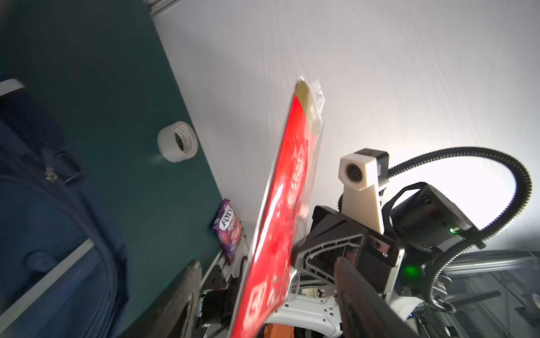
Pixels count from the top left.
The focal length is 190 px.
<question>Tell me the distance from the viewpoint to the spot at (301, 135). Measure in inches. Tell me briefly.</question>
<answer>The distance from the camera to the spot at (301, 135) is 5.7 inches.</answer>
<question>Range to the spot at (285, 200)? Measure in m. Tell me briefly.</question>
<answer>The camera sees the spot at (285, 200) at a depth of 0.137 meters.</answer>
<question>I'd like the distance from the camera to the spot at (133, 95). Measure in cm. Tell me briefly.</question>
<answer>The camera is separated from the spot at (133, 95) by 42.2 centimeters.</answer>
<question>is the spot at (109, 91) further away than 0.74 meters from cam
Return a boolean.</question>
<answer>false</answer>
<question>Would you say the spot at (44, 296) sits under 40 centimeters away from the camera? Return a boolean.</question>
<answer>true</answer>
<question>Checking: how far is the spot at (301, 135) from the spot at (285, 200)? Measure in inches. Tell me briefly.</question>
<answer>Measured point to point, the spot at (301, 135) and the spot at (285, 200) are 1.9 inches apart.</answer>
